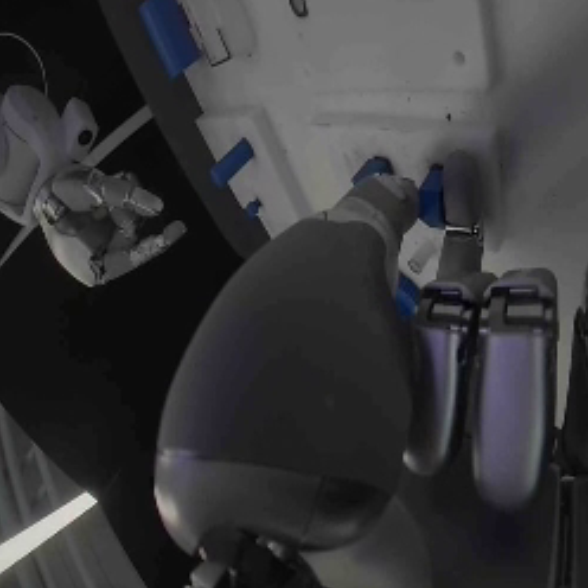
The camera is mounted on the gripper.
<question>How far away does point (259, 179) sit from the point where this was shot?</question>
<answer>29.2 cm</answer>
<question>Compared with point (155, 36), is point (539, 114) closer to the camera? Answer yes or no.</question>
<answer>yes</answer>
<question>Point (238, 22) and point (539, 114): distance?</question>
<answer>17.9 cm</answer>
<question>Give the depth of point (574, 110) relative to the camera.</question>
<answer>6.9 cm</answer>
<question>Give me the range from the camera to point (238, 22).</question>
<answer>17.6 cm</answer>
